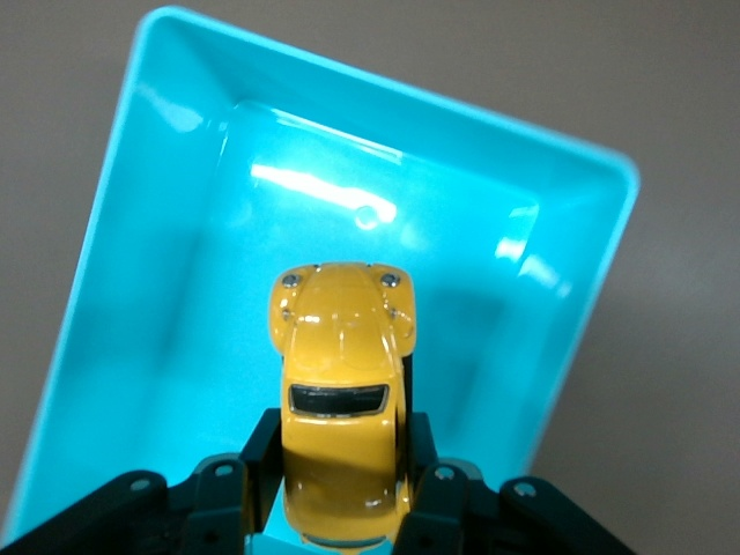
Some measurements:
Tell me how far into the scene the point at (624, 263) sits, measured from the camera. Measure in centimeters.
About 31 cm
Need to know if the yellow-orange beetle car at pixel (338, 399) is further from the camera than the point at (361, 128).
Nope
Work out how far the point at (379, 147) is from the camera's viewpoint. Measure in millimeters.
About 306 mm
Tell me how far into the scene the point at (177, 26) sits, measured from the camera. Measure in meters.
About 0.22 m
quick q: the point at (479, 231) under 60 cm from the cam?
Yep
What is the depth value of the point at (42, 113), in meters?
About 0.31 m
